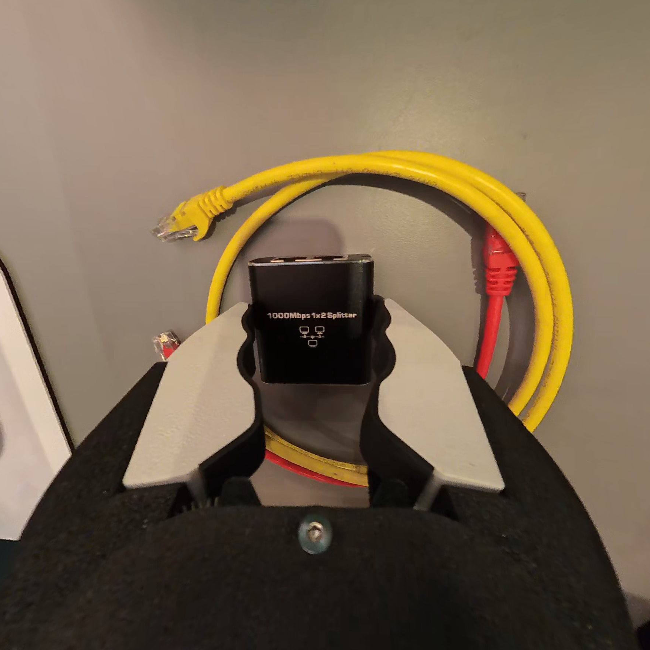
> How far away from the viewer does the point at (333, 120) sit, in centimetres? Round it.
12 centimetres
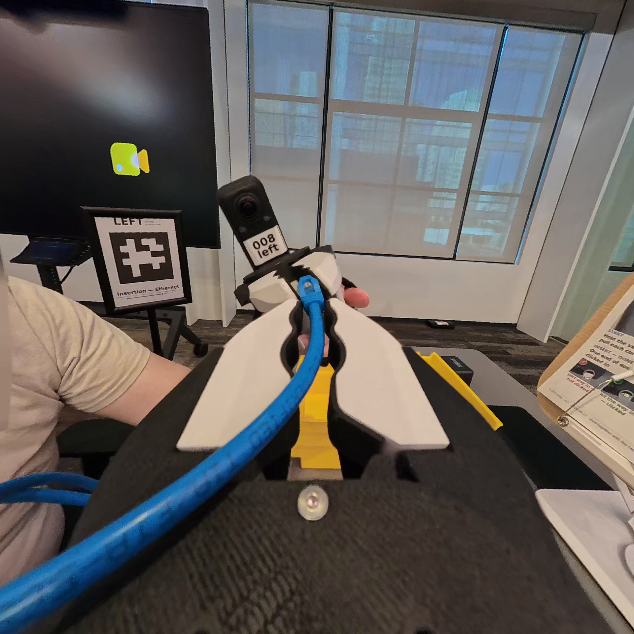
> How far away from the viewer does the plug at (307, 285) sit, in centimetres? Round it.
15 centimetres
